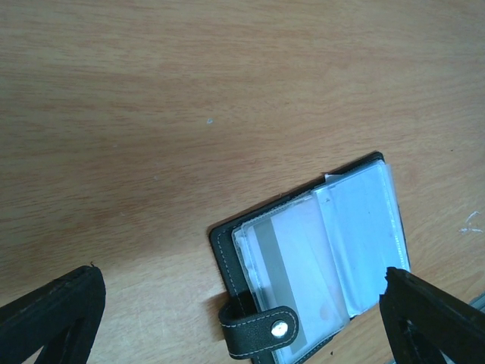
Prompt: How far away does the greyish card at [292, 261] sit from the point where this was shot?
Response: about 18.1 cm

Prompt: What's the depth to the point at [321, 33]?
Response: about 21.0 cm

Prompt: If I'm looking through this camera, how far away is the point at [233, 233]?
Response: about 16.4 cm

